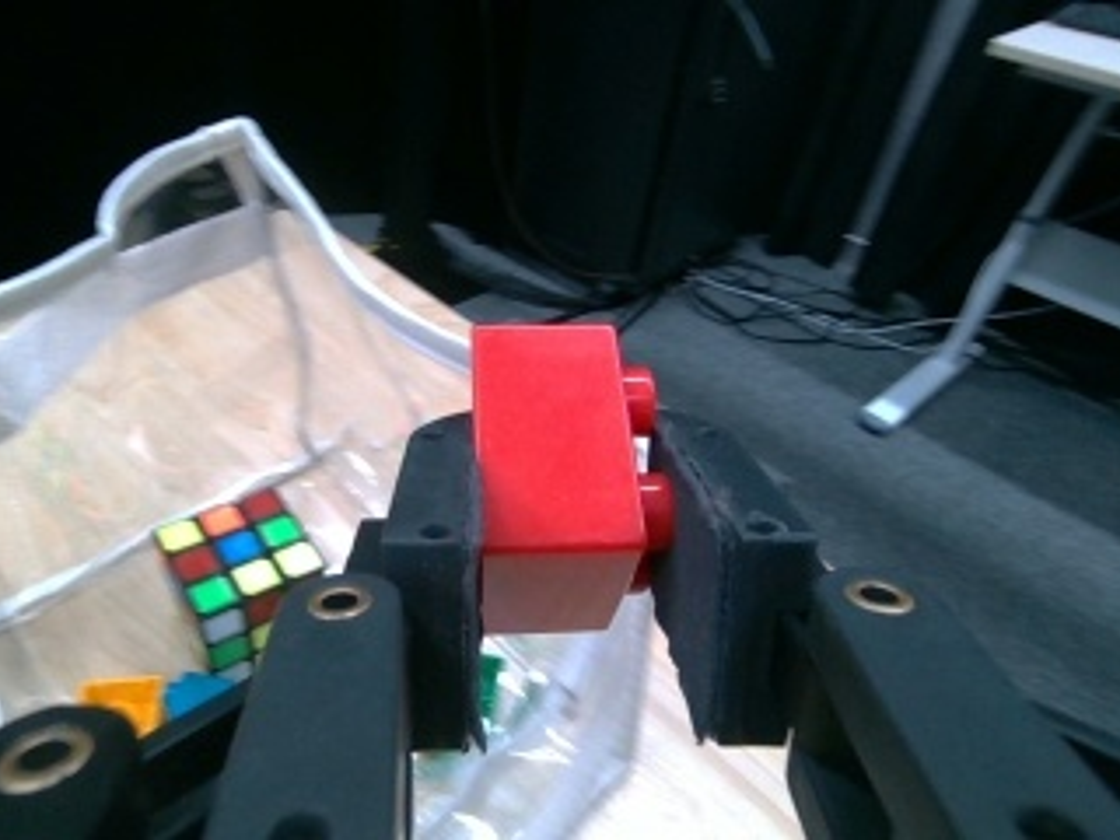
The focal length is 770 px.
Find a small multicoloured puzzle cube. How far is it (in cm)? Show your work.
Location: (239, 551)
Edges: (191, 606), (317, 552)
Size in the image = √((317 - 191)² + (606 - 552)²) = 137 px
Real size ≈ 5.3 cm
Depth = focal length · real size / size in the image = 770 · 5.3 / 137 = 29.8 cm
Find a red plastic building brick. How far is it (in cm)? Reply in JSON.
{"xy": [561, 407], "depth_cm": 9.9}
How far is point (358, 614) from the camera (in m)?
0.066
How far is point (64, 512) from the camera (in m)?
0.399
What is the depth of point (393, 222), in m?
1.687
